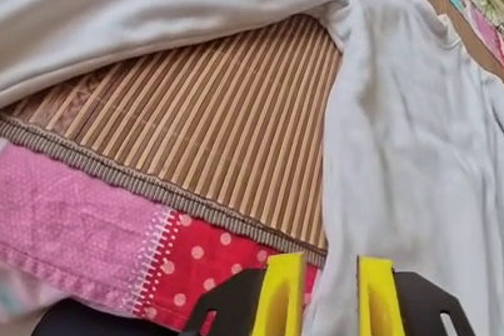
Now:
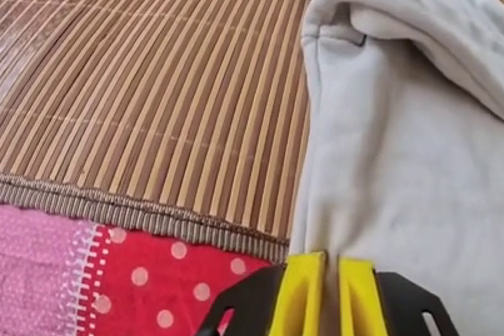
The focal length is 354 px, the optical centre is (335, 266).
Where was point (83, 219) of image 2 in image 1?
[161, 203]
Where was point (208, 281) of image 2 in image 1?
[242, 263]
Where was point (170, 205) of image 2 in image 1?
[224, 205]
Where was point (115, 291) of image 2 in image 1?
[179, 260]
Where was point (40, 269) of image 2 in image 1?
[124, 233]
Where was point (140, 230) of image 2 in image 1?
[202, 219]
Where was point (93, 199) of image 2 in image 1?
[170, 190]
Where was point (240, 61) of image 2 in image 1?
[276, 109]
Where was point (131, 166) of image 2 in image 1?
[199, 172]
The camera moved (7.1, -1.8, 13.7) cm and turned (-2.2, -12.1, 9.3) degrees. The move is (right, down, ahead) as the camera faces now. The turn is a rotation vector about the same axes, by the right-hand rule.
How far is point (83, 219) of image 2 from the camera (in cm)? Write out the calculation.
Match in image 1: (161, 203)
Lens distortion: too large to triangulate
Estimated depth ≈ 21.5 cm
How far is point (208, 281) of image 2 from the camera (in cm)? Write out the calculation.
Match in image 1: (242, 263)
Lens distortion: small
Corrected for the turn = (242, 263) rotated by (2.2, 12.1, -9.3) degrees = (318, 258)
Parallax in x = 318 - 208 = 110 px
Pixels from centre = 318 - 335 = -17 px
Depth = (focal length × move right - pixels from centre × move ahead) / parallax = (354 × 7.1 - (-17) × 13.7) / 110 = (2513.4 - (-232.9)) / 110 = 2746.3 / 110 = 25.0 cm
